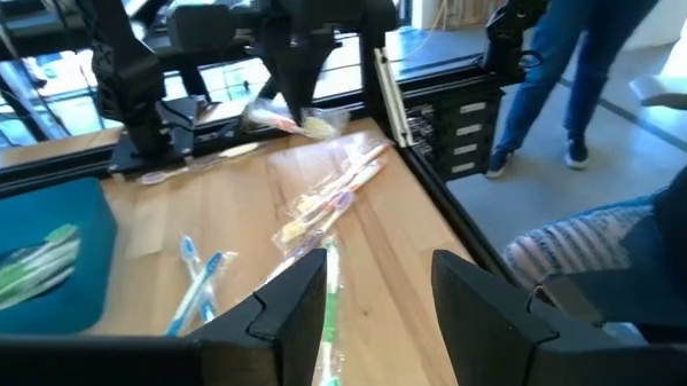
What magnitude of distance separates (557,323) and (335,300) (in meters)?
0.316

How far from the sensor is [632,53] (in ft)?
8.442

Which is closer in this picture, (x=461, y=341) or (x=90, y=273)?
(x=461, y=341)

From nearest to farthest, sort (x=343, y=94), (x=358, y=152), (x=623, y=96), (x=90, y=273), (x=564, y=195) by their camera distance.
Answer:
1. (x=90, y=273)
2. (x=358, y=152)
3. (x=343, y=94)
4. (x=564, y=195)
5. (x=623, y=96)

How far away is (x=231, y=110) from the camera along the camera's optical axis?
66.4 cm

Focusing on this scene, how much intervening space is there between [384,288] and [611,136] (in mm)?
2064

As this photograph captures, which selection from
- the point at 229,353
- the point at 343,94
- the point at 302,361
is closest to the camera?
the point at 229,353

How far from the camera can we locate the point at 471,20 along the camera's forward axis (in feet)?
11.156

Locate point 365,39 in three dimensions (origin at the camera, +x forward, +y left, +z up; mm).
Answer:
(555, -32, 228)

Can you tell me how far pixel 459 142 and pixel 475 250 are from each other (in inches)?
13.78

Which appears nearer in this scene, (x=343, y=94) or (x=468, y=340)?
(x=468, y=340)

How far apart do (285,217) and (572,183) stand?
5.336 ft

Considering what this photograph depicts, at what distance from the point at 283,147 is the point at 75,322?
13.65 inches

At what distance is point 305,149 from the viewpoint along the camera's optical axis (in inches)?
22.56

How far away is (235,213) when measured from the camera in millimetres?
478

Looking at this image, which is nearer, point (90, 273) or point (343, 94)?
point (90, 273)

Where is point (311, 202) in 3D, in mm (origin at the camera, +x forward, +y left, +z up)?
(476, 41, -12)

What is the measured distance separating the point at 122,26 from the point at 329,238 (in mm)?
367

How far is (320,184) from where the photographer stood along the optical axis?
19.76 inches

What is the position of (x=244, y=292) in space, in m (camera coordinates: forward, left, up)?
(0.382, 0.102, -0.103)

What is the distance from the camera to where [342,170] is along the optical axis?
1.716 ft

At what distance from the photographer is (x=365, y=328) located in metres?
0.340

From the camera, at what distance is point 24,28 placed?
753 mm
